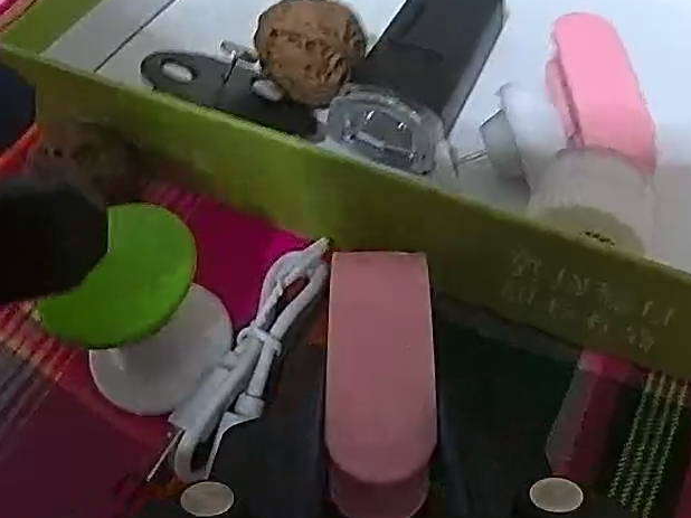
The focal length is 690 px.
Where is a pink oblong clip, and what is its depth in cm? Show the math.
Pixel: (381, 370)
Opposite edges: (325, 389), (436, 389)
Apparent size = 436 - 325 = 111 px
Physical size ≈ 1.8 cm
Depth = focal length · physical size / apparent size = 690 · 1.8 / 111 = 11.2 cm
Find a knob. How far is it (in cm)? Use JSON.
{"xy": [135, 275], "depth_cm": 12.3}
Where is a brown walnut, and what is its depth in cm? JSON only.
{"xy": [91, 158], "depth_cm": 15.9}
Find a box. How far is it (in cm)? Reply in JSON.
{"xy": [599, 270], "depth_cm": 11.6}
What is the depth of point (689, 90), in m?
0.184
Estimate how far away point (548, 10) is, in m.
0.212
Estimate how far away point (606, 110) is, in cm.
15.2
